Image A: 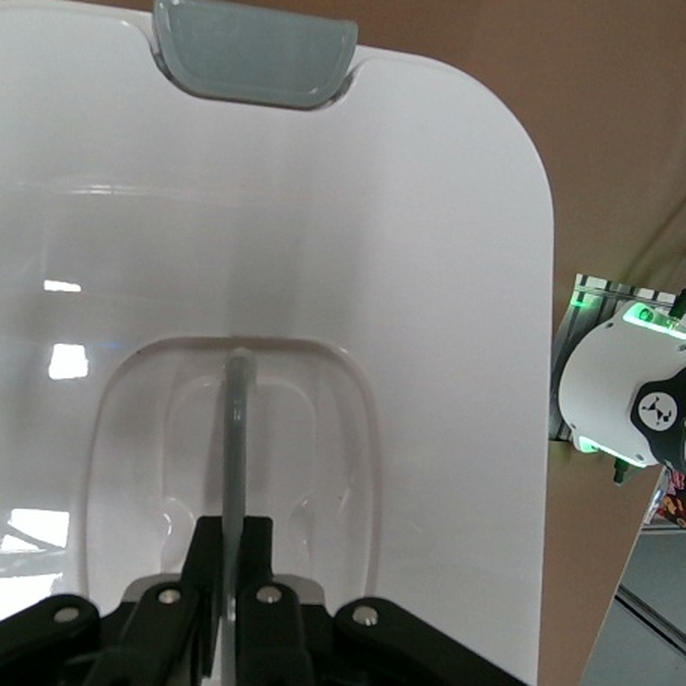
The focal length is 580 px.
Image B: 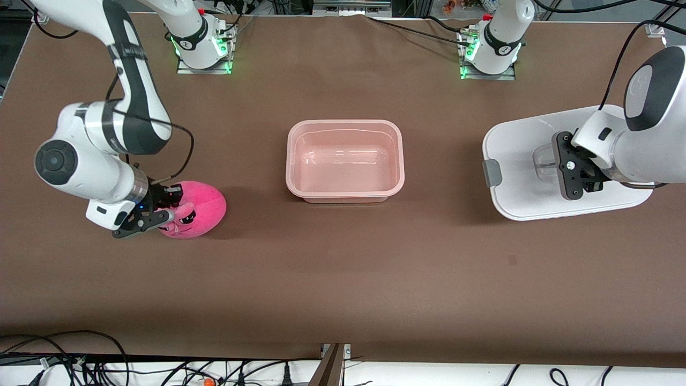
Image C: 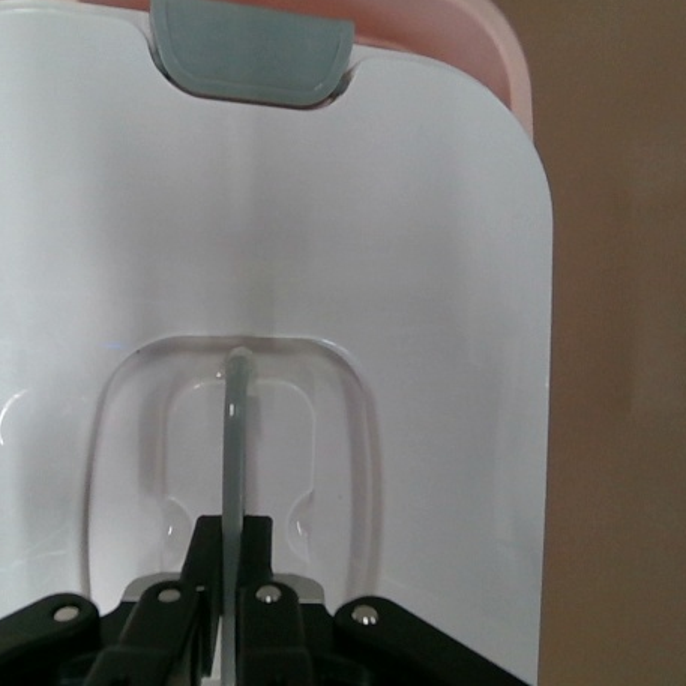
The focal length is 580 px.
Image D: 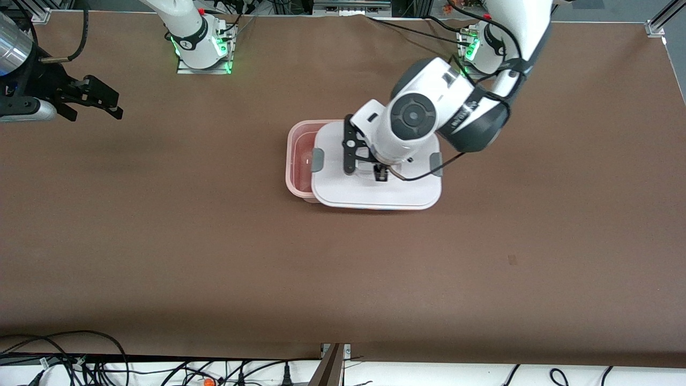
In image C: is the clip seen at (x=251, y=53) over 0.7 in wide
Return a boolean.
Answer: True
